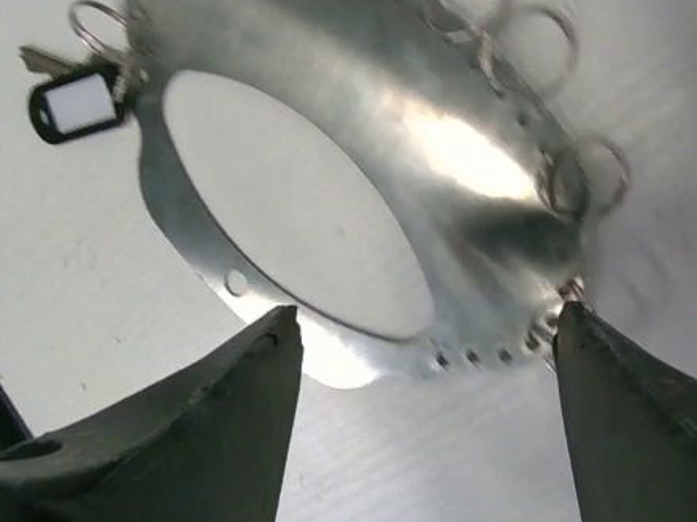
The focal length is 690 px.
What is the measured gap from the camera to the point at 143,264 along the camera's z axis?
25.0 centimetres

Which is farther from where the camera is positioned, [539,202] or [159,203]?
[159,203]

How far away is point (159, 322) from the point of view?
0.826ft

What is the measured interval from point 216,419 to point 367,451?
135 mm

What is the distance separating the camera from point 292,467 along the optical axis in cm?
23.6

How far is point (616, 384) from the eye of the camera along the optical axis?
9.5 cm

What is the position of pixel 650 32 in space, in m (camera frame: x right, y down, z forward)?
(0.073, -0.056, 0.157)

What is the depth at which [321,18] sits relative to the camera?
19.8cm

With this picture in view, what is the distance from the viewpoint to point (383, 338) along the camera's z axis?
0.210 metres

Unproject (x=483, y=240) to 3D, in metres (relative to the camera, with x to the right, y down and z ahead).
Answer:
(0.038, -0.006, 0.188)

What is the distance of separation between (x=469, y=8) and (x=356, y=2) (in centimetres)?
3.4

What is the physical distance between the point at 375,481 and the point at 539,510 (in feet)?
0.174

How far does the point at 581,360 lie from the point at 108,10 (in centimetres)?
19.4

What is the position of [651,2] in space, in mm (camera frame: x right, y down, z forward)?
(73, -63, 155)

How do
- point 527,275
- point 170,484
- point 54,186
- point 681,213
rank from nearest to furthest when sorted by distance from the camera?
point 170,484, point 681,213, point 527,275, point 54,186

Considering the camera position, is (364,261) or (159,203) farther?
(159,203)

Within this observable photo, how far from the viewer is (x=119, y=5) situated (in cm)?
23.1

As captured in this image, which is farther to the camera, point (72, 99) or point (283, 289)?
point (72, 99)

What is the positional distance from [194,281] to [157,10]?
89mm

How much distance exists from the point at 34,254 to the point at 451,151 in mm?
173

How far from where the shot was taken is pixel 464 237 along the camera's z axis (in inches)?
7.50

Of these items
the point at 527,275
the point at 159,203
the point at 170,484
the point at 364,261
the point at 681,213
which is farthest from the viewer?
the point at 159,203

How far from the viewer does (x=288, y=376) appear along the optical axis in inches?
5.37
